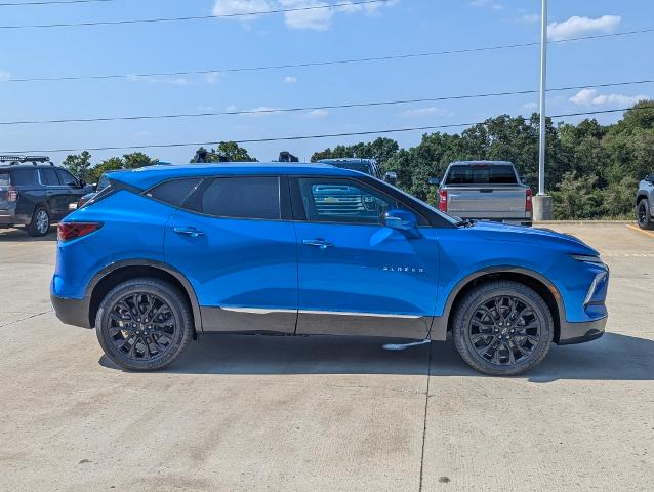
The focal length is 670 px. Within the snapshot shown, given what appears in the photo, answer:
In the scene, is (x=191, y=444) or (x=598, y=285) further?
(x=598, y=285)

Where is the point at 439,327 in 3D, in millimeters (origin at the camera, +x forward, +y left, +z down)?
(5379, -897, 651)

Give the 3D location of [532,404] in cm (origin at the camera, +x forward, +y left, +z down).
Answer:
(477, -146, 112)

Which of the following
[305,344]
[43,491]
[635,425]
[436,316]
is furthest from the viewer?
[305,344]

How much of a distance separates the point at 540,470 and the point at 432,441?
2.19 feet

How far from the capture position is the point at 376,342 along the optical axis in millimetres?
6434

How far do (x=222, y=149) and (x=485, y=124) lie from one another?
38.2m

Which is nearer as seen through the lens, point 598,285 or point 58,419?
point 58,419

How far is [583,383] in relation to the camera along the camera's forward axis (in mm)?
5230

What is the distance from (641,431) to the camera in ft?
14.0

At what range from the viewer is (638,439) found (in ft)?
13.6

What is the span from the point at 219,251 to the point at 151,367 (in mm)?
1129

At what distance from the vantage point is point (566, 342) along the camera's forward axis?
5441 millimetres

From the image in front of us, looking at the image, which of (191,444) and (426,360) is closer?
(191,444)

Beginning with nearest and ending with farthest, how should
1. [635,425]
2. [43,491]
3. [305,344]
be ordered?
1. [43,491]
2. [635,425]
3. [305,344]

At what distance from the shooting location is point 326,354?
609 centimetres

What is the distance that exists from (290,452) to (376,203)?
225cm

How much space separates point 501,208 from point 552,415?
28.9ft

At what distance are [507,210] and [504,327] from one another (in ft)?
26.0

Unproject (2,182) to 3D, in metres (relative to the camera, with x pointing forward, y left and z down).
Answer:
(16.50, 7.95, -1.55)

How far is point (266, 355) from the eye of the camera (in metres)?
6.07

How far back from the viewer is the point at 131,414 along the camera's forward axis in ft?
15.1

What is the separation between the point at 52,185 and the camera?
17.8 m
